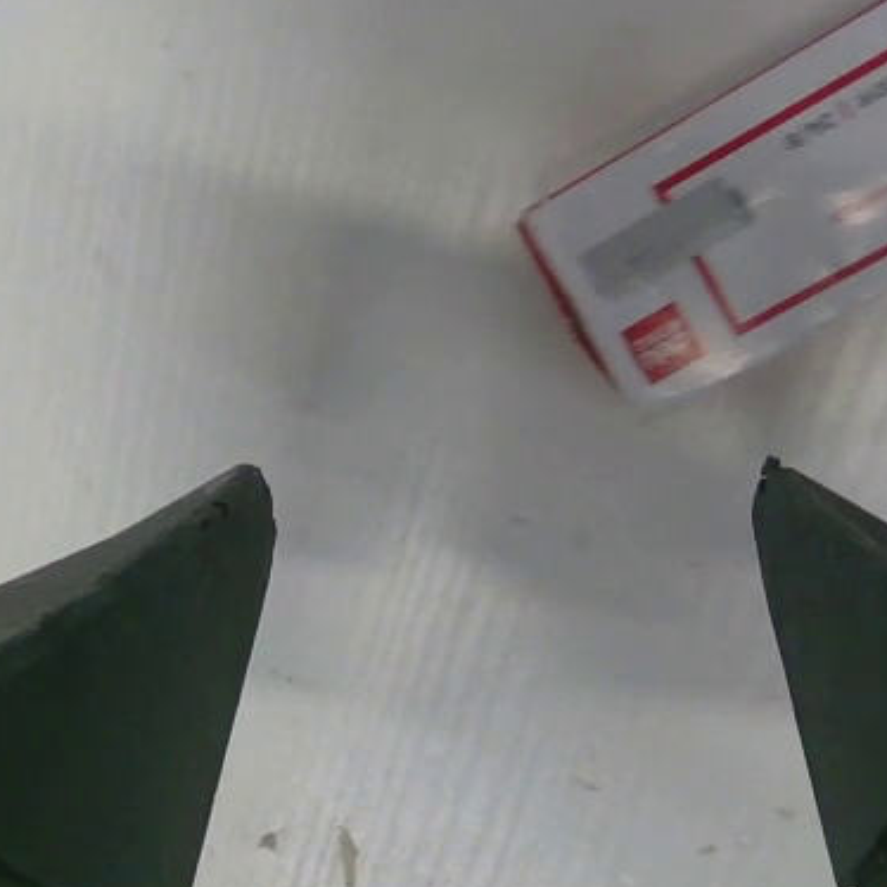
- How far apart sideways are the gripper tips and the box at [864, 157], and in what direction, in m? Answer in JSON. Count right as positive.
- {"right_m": 0.052}
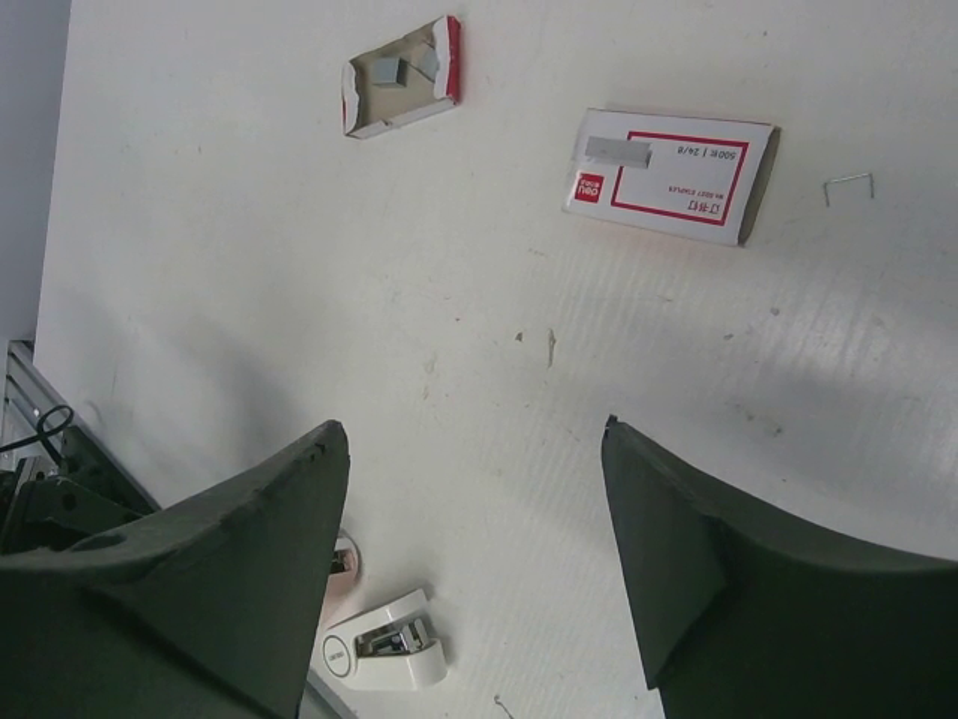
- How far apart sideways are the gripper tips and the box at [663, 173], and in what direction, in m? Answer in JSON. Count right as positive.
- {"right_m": 0.064}
